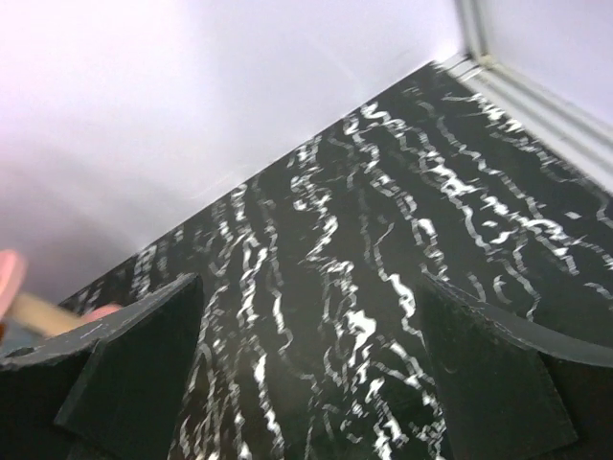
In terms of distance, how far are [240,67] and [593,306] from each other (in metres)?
0.49

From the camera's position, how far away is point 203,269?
1.873ft

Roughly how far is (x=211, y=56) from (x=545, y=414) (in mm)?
552

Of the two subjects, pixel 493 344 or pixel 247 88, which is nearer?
pixel 493 344

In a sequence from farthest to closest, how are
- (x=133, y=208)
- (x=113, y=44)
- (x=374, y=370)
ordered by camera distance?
1. (x=133, y=208)
2. (x=113, y=44)
3. (x=374, y=370)

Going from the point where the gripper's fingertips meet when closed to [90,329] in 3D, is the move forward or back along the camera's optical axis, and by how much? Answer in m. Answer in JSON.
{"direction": "back", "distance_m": 0.058}

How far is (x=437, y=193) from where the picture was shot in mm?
431

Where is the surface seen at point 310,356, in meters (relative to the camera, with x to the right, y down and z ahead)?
(0.001, 0.128, 0.393)

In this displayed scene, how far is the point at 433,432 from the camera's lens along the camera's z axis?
0.976ft

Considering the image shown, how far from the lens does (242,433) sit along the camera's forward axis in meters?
0.38

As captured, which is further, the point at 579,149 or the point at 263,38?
the point at 263,38

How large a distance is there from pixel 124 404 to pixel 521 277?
0.34 m

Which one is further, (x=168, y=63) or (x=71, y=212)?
(x=71, y=212)

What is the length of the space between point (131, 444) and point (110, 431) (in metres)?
0.01

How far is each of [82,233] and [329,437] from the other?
1.827 feet

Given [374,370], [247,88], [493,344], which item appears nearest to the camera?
[493,344]

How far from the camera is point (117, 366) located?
8.5 cm

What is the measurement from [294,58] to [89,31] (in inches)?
10.33

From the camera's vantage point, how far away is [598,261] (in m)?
0.31

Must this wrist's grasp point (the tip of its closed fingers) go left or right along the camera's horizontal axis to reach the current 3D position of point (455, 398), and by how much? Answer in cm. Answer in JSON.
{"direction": "right", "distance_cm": 4.4}

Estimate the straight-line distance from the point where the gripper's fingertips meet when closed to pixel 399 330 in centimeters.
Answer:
24.0

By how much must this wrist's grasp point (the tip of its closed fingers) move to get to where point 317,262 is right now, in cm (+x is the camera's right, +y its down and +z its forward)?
(1.1, 1.5, 31.4)

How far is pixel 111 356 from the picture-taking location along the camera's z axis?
0.08 m

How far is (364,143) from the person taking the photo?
1.798 feet

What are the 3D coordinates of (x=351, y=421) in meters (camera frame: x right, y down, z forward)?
(0.037, 0.168, 0.335)

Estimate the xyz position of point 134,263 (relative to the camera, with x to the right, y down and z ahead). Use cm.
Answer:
(-32.3, 5.3, 68.5)

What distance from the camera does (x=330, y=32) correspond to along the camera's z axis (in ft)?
1.72
